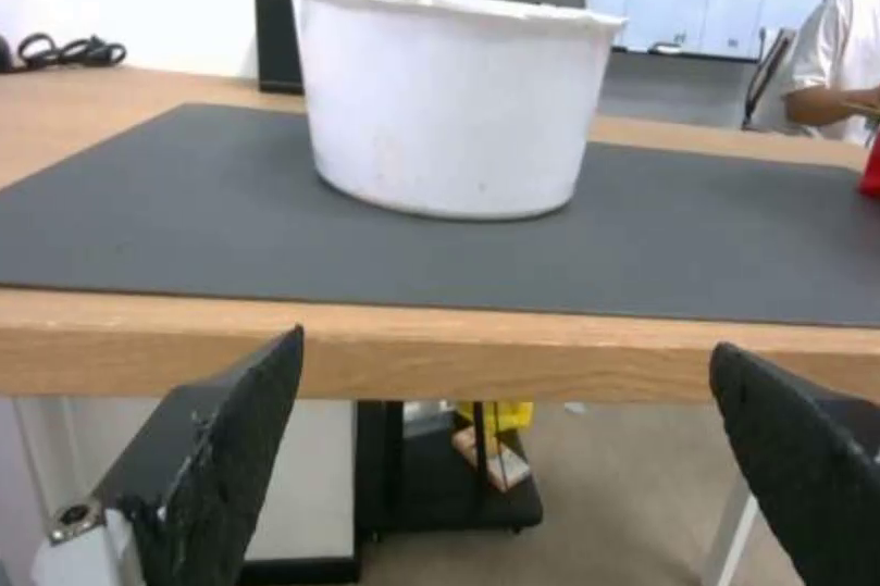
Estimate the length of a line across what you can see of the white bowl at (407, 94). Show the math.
Actual span: about 18.3 cm
Opposite edges: (304, 76), (587, 127)
Span in pixels = sqrt((587 - 304)^2 + (127 - 76)^2) = 288 px
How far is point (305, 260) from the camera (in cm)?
27.3
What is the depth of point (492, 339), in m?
0.237
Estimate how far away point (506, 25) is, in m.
0.281
